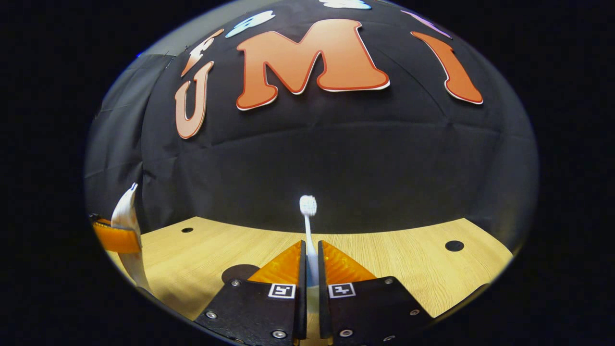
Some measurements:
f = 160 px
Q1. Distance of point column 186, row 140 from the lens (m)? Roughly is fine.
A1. 0.42

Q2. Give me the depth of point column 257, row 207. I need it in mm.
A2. 425

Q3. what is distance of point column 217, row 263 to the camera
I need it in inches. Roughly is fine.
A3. 11

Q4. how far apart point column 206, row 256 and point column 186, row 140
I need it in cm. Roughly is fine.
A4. 45

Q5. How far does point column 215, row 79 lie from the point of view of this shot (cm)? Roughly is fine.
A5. 30

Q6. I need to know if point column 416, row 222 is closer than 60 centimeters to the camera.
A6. yep

